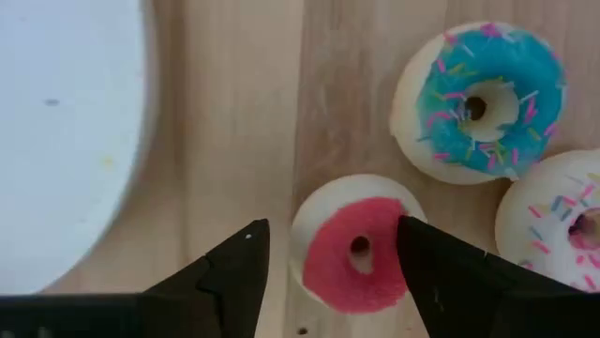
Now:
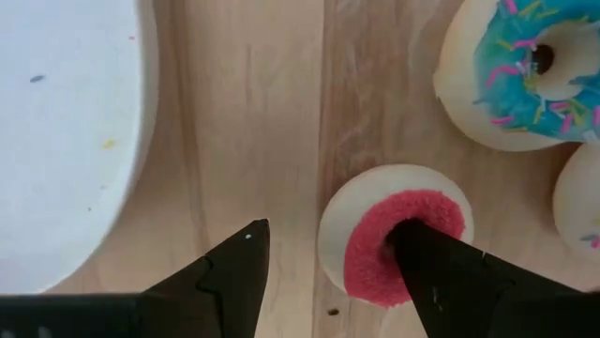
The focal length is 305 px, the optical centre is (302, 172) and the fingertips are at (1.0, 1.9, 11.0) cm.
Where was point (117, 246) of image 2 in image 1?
[107, 250]
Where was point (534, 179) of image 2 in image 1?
[479, 211]
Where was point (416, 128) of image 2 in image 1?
[378, 160]
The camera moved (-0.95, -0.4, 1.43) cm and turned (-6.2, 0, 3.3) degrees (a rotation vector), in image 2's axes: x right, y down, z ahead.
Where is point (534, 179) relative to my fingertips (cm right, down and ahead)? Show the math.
Same point in image 1: (479, 211)
Lens distortion: small
With the camera's turn undone = (479, 211) rotated by (6.2, 0, -3.3) degrees = (479, 168)
Disparity in x = 479 - 534 = -55 px
Pixels from centre = 479 - 302 = 177 px
Depth = (focal length · move right - pixels from centre · move ahead) / disparity = (305 · (-0.95) - 177 · 1.43) / (-55) = (-289.75 - 253.11) / (-55) = -542.86 / (-55) = 9.9 cm
Right of the camera = (x - centre x) · depth / focal length = (534 - 302) · 9.9 / 305 = 7.5 cm
Down from the camera = (y - centre y) · depth / focal length = (179 - 172) · 9.9 / 305 = 0.2 cm
Offset = (right, down, depth) - fingertips = (7.5, 0.2, 9.9) - (1.0, 1.9, 11.0) = (6.5, -1.7, -1.1) cm
Between the fingers? no
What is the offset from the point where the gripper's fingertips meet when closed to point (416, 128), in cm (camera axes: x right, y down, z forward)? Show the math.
Same point in image 1: (378, 160)
Lens distortion: small
With the camera's turn undone = (378, 160) rotated by (6.2, 0, -3.3) degrees = (377, 122)
Disparity in x = 377 - 416 = -39 px
Pixels from centre = 377 - 302 = 75 px
Depth = (focal length · move right - pixels from centre · move ahead) / disparity = (305 · (-0.95) - 75 · 1.43) / (-39) = (-289.75 - 107.25) / (-39) = -397 / (-39) = 10.2 cm
Right of the camera = (x - centre x) · depth / focal length = (416 - 302) · 10.2 / 305 = 3.8 cm
Down from the camera = (y - centre y) · depth / focal length = (128 - 172) · 10.2 / 305 = -1.5 cm
Offset = (right, down, depth) - fingertips = (3.8, -1.5, 10.2) - (1.0, 1.9, 11.0) = (2.8, -3.4, -0.8) cm
Between the fingers? no
